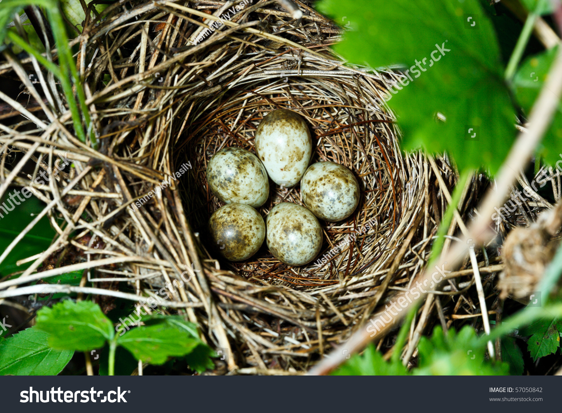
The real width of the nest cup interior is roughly 6.1 cm.
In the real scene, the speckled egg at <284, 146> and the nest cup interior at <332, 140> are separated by 1.7 cm, point to point.
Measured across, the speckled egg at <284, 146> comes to 1.5 cm.
